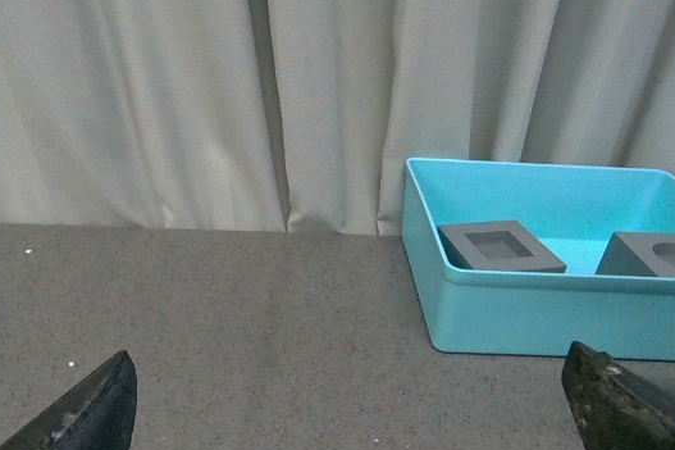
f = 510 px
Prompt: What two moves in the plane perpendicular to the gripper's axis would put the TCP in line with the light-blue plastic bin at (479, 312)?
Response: 153 mm to the right and 191 mm down.

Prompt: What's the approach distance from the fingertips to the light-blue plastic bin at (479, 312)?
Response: 292 mm.

